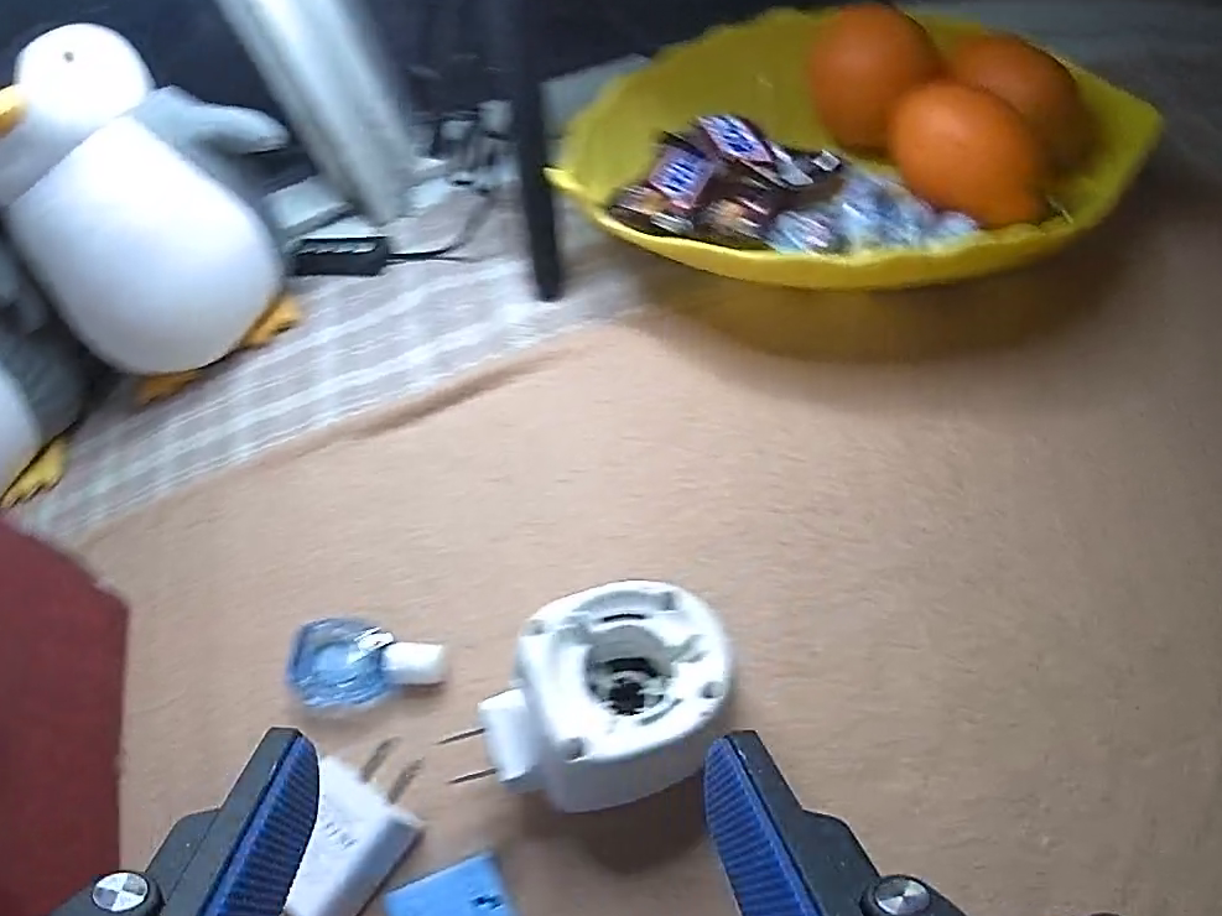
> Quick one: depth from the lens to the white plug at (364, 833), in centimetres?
21.7
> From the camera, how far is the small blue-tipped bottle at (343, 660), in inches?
10.2
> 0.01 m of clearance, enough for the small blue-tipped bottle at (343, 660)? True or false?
False.
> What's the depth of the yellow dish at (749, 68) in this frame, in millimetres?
335
